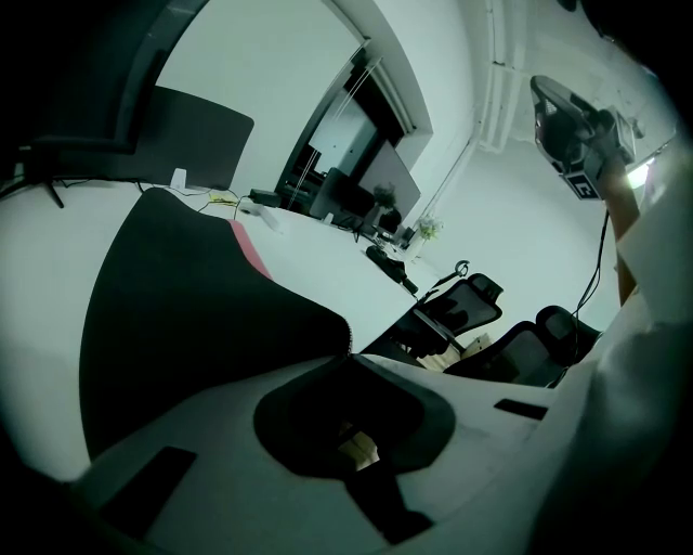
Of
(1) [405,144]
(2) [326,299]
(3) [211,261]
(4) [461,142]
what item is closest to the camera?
(3) [211,261]

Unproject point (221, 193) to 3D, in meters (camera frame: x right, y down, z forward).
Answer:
(-0.403, -0.274, 0.424)

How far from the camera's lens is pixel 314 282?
13.59 inches

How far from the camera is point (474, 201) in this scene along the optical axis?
1994mm

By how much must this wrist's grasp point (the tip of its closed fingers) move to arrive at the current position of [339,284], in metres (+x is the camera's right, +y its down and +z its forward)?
(-0.023, -0.037, 0.286)

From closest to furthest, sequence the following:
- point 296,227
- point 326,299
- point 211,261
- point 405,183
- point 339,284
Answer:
point 211,261, point 326,299, point 339,284, point 296,227, point 405,183

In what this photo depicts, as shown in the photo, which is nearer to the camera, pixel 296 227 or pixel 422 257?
pixel 296 227

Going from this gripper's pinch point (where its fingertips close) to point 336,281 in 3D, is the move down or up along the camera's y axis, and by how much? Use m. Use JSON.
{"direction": "up", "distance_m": 0.044}

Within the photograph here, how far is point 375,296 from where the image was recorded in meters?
0.449

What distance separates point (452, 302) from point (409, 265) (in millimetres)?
578

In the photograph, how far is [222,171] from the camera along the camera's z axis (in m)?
0.389

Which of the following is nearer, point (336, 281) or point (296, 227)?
point (336, 281)

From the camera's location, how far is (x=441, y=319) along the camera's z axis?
1.329m

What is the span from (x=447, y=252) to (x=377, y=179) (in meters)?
2.187

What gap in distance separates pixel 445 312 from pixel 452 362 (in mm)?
1396

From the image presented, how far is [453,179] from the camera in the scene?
1954mm

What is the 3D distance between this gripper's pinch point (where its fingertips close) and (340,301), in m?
0.228

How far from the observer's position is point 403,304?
51.4 centimetres

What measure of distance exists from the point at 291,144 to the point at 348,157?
1.888 ft

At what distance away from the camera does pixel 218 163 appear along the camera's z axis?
36.2cm

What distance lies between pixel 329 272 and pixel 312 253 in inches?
3.36

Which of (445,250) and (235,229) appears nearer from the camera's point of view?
(235,229)

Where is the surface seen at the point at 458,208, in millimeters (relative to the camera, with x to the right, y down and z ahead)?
(1757, -1075, 2151)

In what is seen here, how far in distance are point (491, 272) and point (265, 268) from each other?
9.565 feet

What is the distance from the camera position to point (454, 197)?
84.89 inches

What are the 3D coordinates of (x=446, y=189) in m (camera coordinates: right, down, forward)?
(1.491, -1.308, 2.028)

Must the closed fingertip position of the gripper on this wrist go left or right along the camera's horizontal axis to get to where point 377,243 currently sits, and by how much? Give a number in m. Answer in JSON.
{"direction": "right", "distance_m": 0.222}
